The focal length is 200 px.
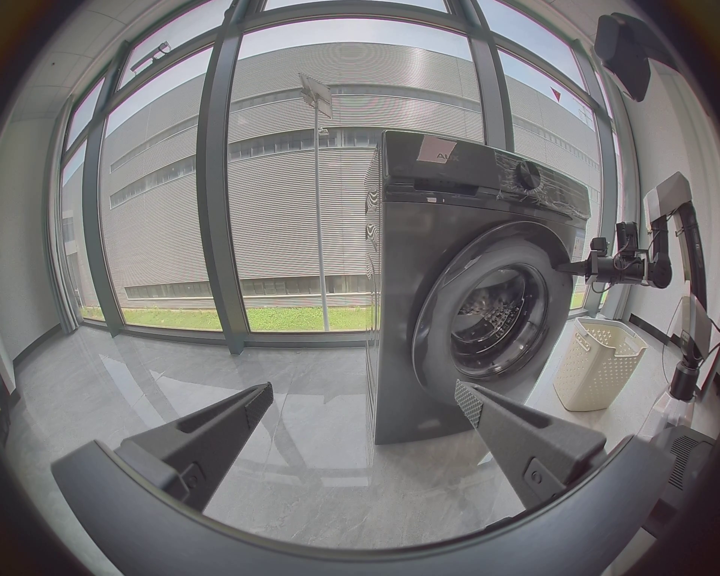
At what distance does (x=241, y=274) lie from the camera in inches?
38.82

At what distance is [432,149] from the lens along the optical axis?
10.44 inches

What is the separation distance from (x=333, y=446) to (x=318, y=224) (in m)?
0.935

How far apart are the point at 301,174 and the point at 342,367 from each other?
969 mm

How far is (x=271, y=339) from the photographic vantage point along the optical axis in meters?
1.068

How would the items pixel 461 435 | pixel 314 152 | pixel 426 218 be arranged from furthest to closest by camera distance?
pixel 314 152, pixel 461 435, pixel 426 218

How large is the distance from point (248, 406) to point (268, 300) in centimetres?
108.3

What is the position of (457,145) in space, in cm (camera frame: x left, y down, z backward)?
(-16.9, -24.3, -26.5)

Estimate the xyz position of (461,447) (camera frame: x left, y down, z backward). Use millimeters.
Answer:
(-343, 539, -489)

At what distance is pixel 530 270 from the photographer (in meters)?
0.351

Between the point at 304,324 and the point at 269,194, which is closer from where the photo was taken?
the point at 269,194

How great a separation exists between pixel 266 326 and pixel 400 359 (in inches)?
37.75

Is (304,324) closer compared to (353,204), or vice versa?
(353,204)

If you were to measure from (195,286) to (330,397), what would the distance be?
1.051 metres

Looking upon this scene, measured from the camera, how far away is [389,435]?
50.4cm

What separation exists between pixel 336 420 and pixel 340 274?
2.236ft

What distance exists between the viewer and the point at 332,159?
82.6 centimetres

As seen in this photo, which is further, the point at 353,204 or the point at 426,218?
the point at 353,204

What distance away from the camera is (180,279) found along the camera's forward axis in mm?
983

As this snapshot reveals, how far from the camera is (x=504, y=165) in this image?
27.2 cm

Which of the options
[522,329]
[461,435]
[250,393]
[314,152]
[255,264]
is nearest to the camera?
[250,393]

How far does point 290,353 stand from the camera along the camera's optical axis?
1.025 metres

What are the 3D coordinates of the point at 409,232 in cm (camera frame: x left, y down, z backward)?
(-8.4, -9.1, -31.2)
